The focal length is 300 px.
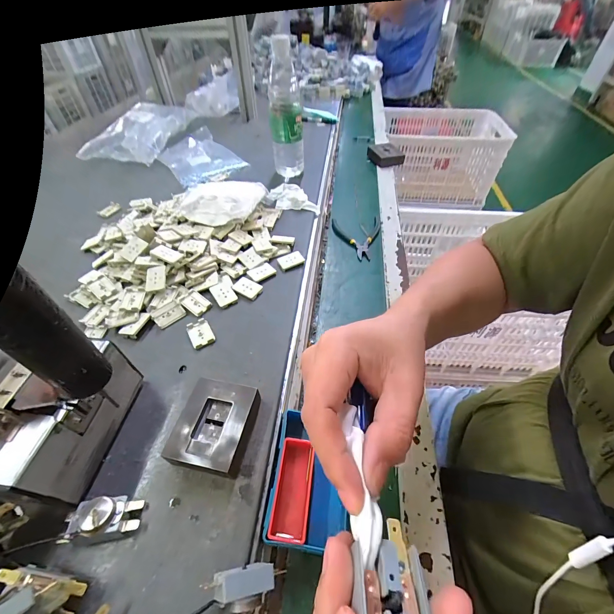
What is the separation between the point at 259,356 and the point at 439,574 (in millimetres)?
261

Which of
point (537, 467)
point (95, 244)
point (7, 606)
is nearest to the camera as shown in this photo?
point (7, 606)

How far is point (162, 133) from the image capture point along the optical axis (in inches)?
27.71

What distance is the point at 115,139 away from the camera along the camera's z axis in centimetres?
67.1

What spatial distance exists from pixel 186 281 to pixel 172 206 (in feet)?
0.617

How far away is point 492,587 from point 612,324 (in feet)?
0.833

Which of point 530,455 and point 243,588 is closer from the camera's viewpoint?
point 243,588

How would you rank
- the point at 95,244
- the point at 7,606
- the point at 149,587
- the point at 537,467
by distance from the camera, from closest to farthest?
1. the point at 7,606
2. the point at 149,587
3. the point at 537,467
4. the point at 95,244

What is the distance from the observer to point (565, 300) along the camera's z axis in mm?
298

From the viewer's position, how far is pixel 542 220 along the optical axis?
0.277m

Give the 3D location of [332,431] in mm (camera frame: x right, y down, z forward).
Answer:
(12, 58, 142)

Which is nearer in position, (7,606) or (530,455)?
(7,606)

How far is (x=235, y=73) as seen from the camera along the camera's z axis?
0.768 metres

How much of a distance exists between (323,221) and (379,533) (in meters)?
0.541

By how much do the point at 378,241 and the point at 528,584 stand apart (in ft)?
1.553

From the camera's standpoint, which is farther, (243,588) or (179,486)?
(179,486)

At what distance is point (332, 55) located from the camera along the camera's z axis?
111.1cm

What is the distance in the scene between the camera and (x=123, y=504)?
0.841ft

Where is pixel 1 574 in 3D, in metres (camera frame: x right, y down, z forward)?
(-0.217, 0.190, 0.216)

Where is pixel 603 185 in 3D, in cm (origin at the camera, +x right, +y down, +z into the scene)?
(22.8, -9.3, 23.3)

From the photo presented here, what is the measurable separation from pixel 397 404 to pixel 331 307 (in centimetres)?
30.2

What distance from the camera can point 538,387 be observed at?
0.330 metres

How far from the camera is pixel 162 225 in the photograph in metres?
0.513
